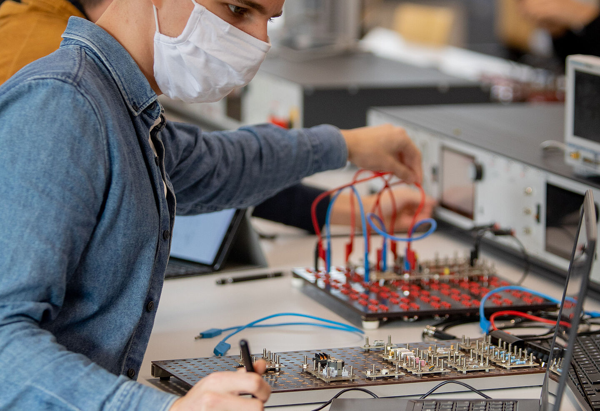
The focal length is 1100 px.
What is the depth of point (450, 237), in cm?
239.3
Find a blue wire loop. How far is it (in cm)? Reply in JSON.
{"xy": [312, 317], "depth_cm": 188.3}
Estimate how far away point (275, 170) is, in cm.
196.7
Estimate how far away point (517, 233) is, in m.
2.110
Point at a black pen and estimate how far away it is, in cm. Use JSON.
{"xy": [248, 277], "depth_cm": 209.2}
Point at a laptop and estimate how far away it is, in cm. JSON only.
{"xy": [213, 243], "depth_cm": 216.8}
